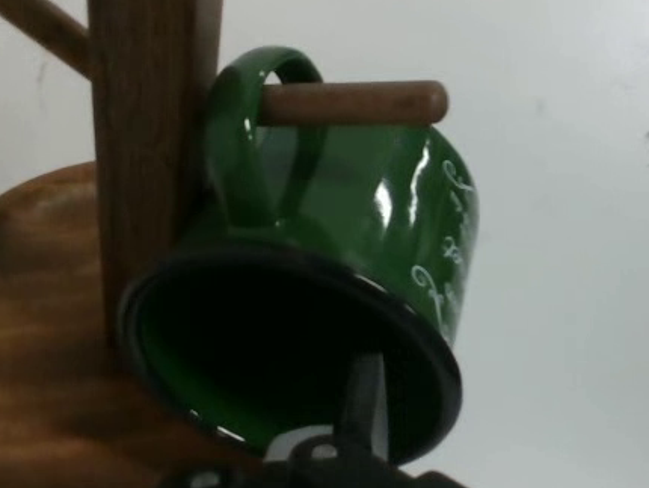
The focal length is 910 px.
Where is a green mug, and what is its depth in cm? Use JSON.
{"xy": [322, 256], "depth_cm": 21.1}
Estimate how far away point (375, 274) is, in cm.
21.4
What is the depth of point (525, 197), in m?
0.428
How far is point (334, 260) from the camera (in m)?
0.211
